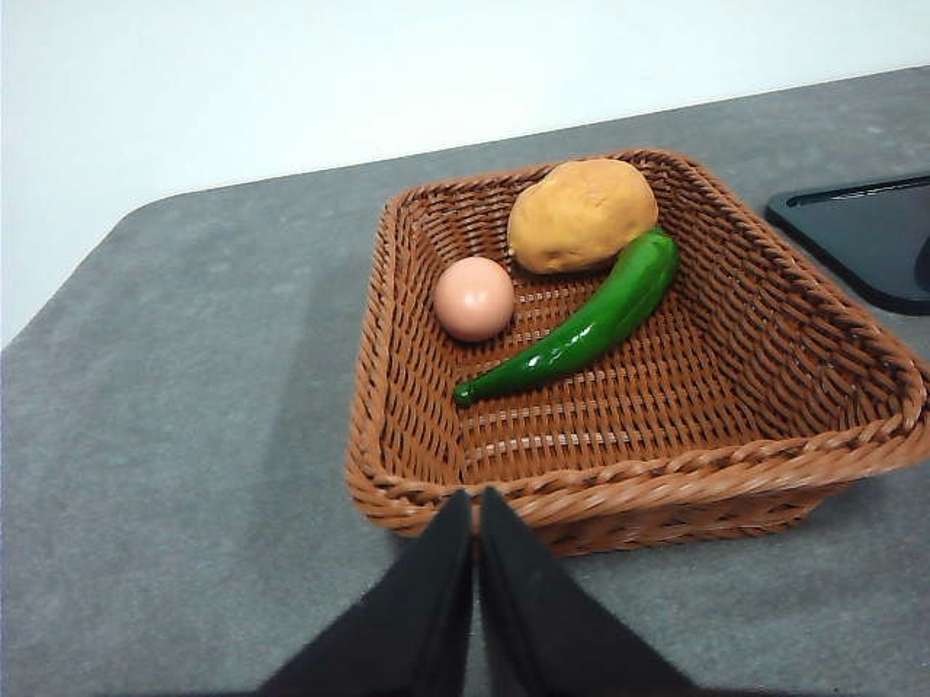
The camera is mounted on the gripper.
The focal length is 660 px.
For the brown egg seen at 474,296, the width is 4.2 cm.
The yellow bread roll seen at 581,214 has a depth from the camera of 37.0 cm.
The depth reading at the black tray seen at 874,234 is 42.1 cm.
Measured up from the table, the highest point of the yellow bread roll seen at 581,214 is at 7.5 cm.
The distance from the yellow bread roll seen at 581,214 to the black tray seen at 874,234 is 20.0 cm.
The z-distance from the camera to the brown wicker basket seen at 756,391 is 29.2 cm.
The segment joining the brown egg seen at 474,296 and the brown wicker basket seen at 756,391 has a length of 14.1 cm.
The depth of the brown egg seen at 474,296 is 34.1 cm.
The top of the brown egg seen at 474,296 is 5.1 cm above the table.
